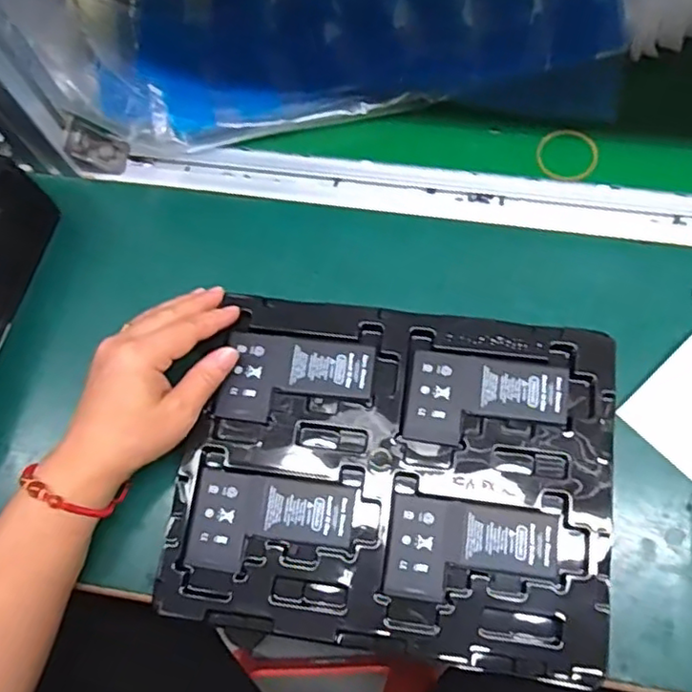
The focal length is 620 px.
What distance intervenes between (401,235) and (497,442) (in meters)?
0.17

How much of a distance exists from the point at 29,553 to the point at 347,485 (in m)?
0.20

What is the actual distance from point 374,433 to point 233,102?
0.28 m

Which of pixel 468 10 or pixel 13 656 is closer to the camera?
pixel 13 656

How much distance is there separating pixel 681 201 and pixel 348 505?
330mm

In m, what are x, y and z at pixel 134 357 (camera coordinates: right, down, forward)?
(-0.129, 0.007, 0.377)

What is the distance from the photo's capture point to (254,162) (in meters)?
0.51

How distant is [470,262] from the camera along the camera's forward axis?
1.514ft

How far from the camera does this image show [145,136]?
0.48m

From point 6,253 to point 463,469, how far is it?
0.35m

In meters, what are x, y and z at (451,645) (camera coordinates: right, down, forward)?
(0.063, 0.179, 0.366)

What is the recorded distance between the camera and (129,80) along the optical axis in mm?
472

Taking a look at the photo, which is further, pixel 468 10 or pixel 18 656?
pixel 468 10

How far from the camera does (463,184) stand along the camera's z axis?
1.597 ft

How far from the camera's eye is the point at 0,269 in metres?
0.44

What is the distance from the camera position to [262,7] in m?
0.52

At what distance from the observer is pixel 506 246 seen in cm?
47.1

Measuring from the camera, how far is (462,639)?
1.201 feet

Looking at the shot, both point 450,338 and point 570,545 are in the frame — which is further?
point 450,338

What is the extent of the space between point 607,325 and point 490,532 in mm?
163

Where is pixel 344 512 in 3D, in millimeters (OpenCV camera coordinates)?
(-1, 107, 398)
